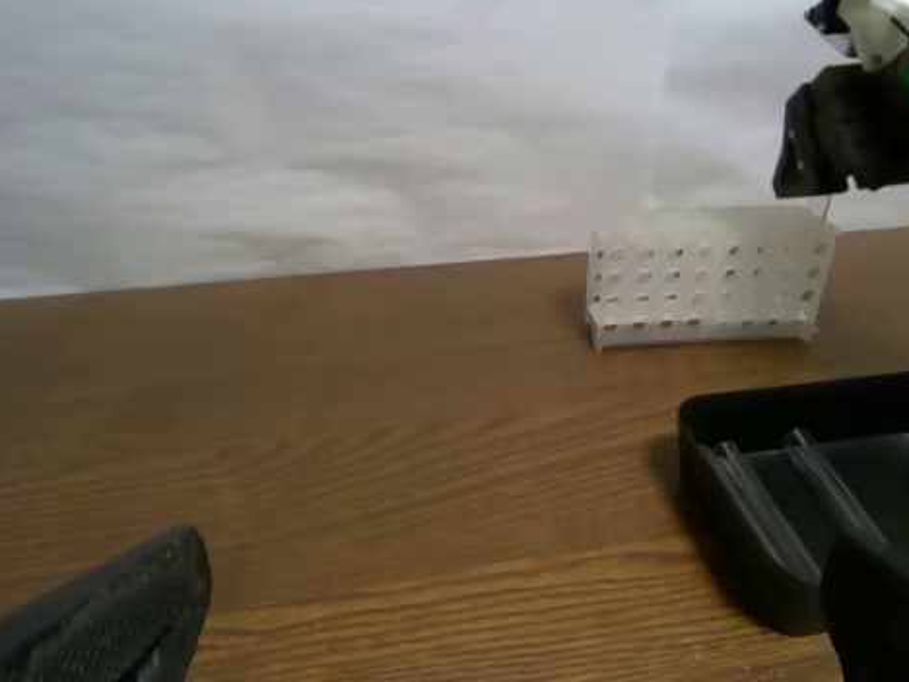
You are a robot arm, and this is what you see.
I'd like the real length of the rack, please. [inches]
7.5 in

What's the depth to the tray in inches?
13.9 in

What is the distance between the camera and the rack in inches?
19.0 in

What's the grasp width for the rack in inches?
4.2 in

